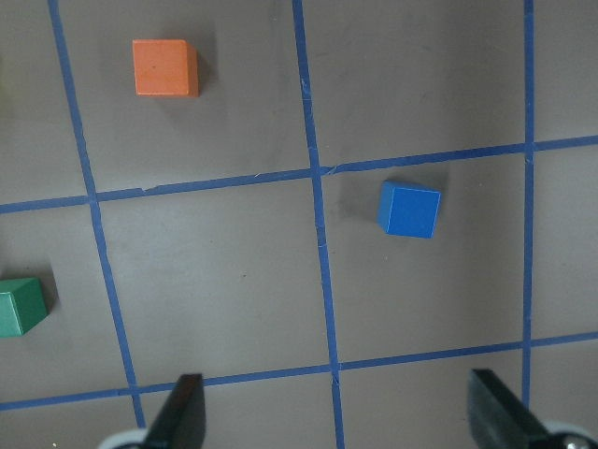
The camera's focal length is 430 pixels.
Which side of the blue block near [407, 212], right or left as the camera sees it, would you poke so that it slides farther from the green block near [23, 311]?
left
If the green block near [23, 311] were slid straight toward the blue block near [407, 212], would it move left or right across the image?
right
